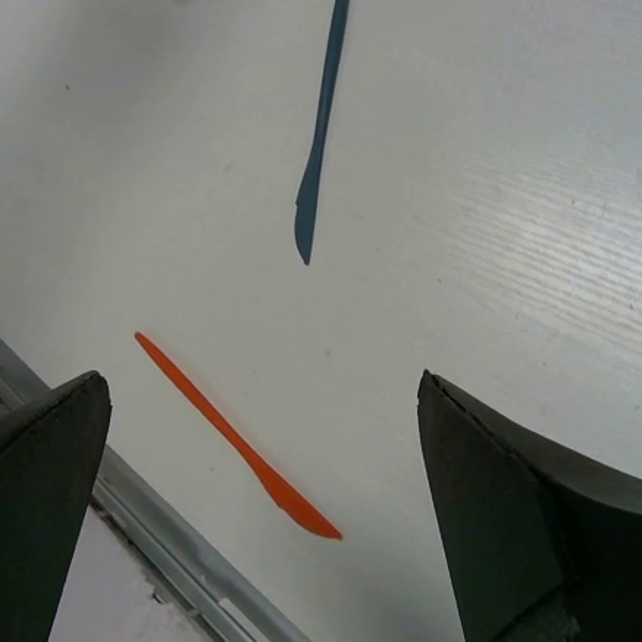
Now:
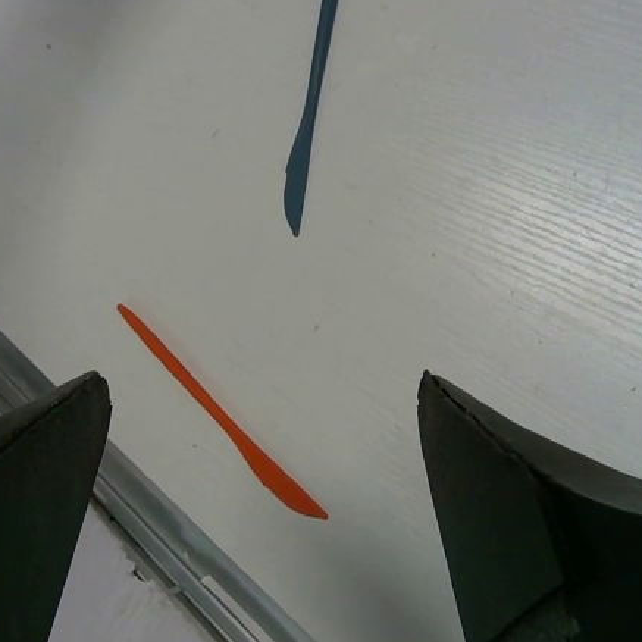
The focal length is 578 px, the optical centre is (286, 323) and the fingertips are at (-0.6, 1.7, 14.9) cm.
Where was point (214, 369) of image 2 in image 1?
[230, 395]
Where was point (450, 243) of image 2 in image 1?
[455, 269]
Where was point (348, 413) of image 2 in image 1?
[361, 436]
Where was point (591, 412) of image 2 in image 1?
[596, 430]
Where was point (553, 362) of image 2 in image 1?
[557, 382]
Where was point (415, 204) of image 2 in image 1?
[421, 233]
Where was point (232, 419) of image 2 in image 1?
[248, 443]
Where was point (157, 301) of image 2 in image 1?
[174, 330]
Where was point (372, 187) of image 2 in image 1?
[379, 217]
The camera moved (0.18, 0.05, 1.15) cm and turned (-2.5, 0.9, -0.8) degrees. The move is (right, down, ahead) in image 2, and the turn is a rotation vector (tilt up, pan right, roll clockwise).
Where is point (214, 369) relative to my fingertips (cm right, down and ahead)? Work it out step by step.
In image 1: (230, 395)
Lens distortion: small
Without the rotation = (230, 395) rotated by (2.5, -0.9, 0.8) degrees = (220, 369)
Parallax in x = 220 - 214 = 6 px, too small to triangulate
Depth by eye ≈ 33.9 cm
Right of the camera = (x - centre x) * depth / focal length = (214 - 286) * 33.9 / 578 = -4.2 cm
Down from the camera = (y - centre y) * depth / focal length = (369 - 323) * 33.9 / 578 = 2.7 cm
From the fingertips = (right, down, depth) - fingertips = (-4.2, 2.7, 33.9) - (-0.6, 1.7, 14.9) = (-3.6, 1.0, 19.0) cm
Would closing now pinch that exact spot? no
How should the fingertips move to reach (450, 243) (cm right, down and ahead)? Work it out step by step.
In image 1: (455, 269)
Lens distortion: small
Without the rotation = (455, 269) rotated by (2.5, -0.9, 0.8) degrees = (447, 246)
Parallax in x = 447 - 450 = -3 px, too small to triangulate
Depth by eye ≈ 28.1 cm
Right of the camera = (x - centre x) * depth / focal length = (450 - 286) * 28.1 / 578 = 8.0 cm
Down from the camera = (y - centre y) * depth / focal length = (243 - 323) * 28.1 / 578 = -3.9 cm
From the fingertips = (right, down, depth) - fingertips = (8.0, -3.9, 28.1) - (-0.6, 1.7, 14.9) = (8.6, -5.6, 13.2) cm
Would closing now pinch that exact spot? no
